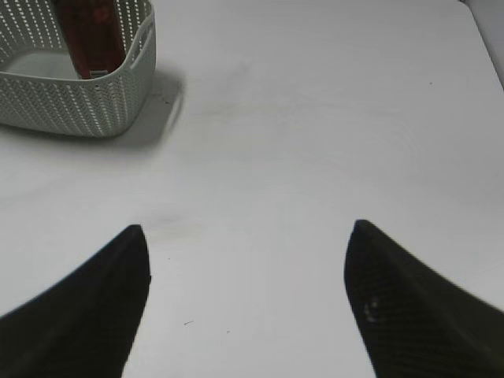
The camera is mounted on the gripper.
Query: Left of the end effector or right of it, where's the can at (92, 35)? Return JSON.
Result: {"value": "left"}
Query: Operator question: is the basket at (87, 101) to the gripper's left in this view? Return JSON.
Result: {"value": true}
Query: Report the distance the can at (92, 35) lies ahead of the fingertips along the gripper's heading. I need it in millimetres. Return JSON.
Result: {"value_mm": 281}
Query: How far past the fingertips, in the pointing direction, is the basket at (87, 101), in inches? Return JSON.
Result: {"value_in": 9.7}
